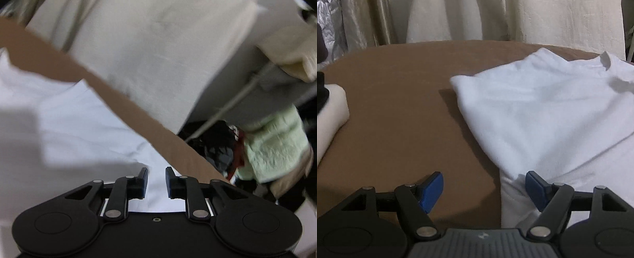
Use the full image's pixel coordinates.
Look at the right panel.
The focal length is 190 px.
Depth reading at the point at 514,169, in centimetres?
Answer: 15.7 cm.
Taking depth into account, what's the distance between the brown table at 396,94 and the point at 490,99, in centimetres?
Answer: 14.9 cm.
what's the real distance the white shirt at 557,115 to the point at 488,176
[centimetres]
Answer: 10.3 cm.
